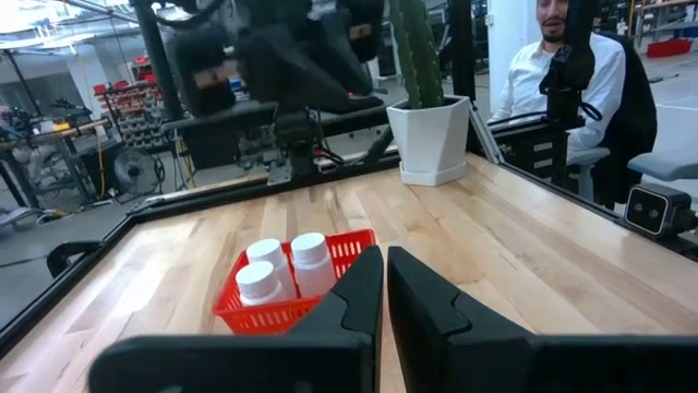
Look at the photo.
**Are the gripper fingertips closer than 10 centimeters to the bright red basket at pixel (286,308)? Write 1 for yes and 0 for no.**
0

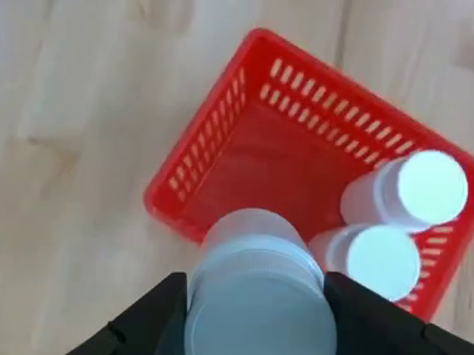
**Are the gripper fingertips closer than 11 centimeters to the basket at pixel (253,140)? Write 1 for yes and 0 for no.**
0

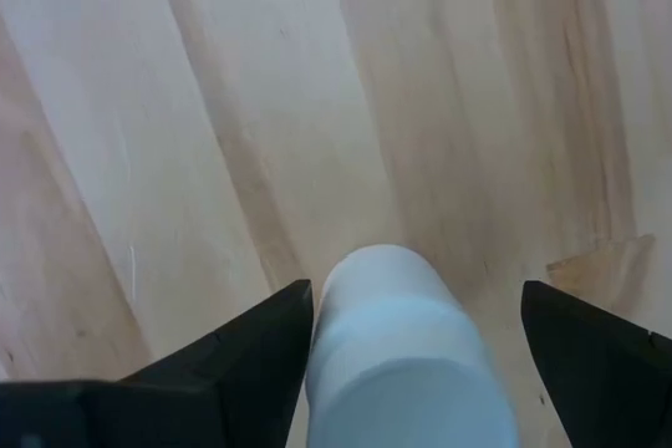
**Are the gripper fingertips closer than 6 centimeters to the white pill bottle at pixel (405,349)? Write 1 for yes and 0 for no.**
1

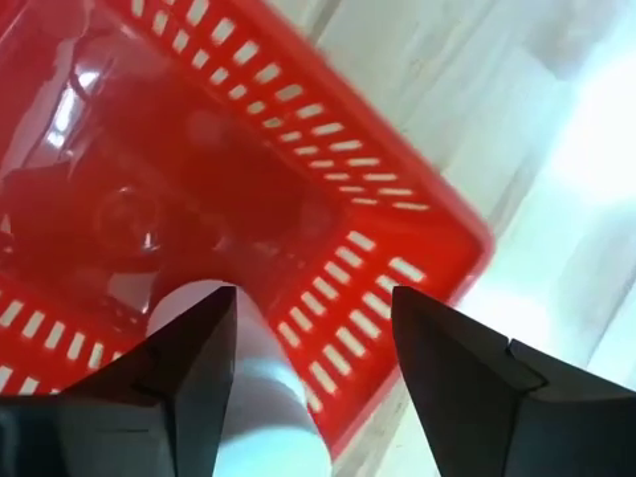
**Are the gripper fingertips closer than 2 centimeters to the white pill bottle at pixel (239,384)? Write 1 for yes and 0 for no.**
0

